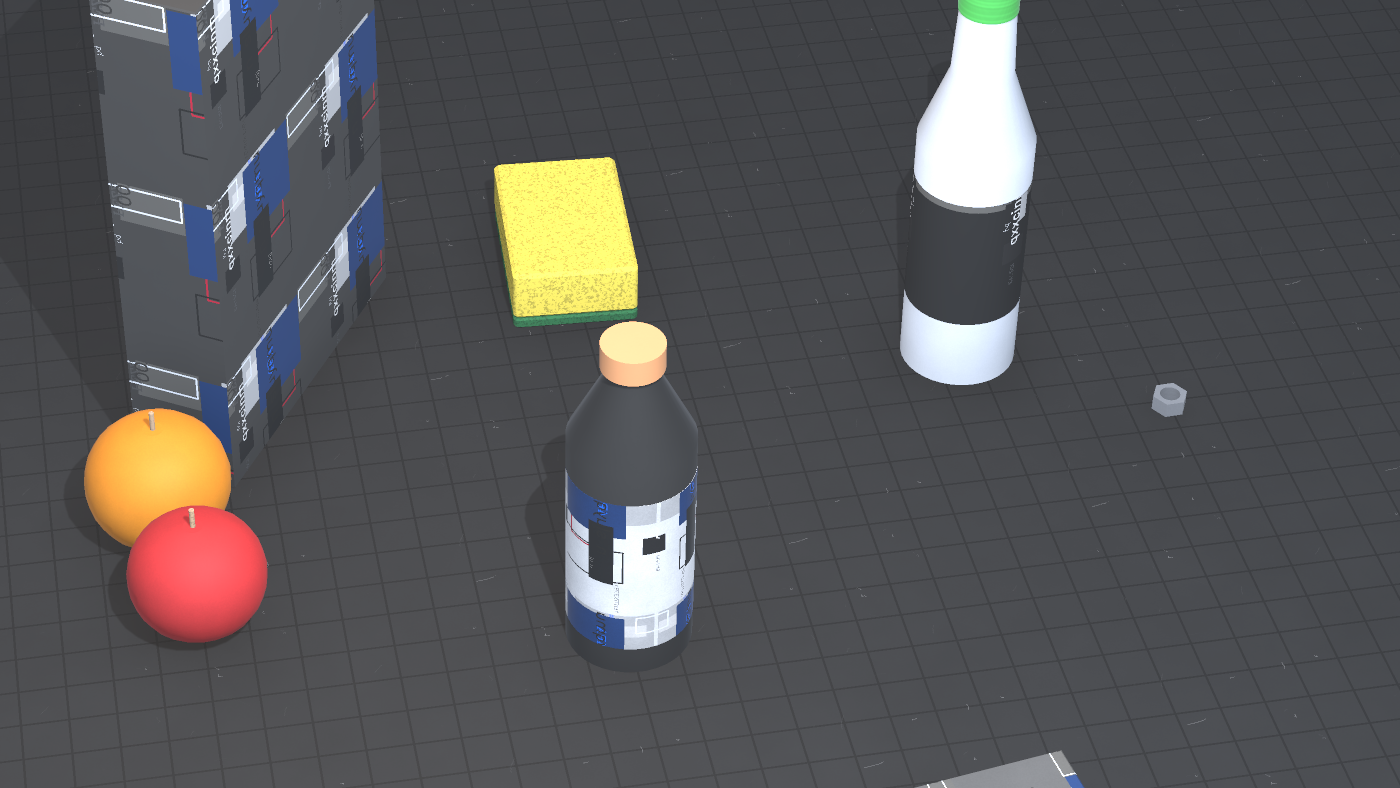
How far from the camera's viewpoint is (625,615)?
1596 mm

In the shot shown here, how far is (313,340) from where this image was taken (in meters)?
1.767

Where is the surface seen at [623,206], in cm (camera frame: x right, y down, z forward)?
(-4.1, -10.1, 184.6)

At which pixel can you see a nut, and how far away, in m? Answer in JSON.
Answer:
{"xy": [1169, 399], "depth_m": 1.784}

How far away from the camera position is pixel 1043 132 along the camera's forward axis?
6.448 ft

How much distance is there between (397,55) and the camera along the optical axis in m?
2.009

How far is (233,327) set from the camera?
1.661 meters

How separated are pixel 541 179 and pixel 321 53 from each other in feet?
0.686

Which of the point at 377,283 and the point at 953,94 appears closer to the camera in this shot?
the point at 953,94

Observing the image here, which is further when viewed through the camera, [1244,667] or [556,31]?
[556,31]

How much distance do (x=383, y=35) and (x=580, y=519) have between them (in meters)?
0.542

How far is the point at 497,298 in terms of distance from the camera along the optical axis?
72.27 inches

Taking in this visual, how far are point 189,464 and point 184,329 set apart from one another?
67 millimetres

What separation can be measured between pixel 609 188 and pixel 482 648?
1.074 feet

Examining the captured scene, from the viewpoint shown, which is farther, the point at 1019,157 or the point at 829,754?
the point at 1019,157

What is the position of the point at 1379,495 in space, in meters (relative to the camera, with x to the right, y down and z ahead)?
(0.342, 0.051, 1.731)

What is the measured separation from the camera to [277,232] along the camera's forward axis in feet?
5.529

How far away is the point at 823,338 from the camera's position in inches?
71.51
